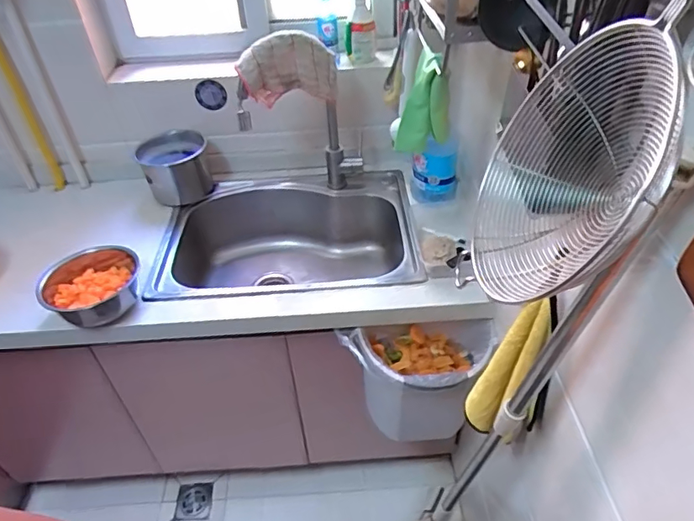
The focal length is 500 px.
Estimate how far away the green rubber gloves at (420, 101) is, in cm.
84.8
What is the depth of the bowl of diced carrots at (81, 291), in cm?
99.4
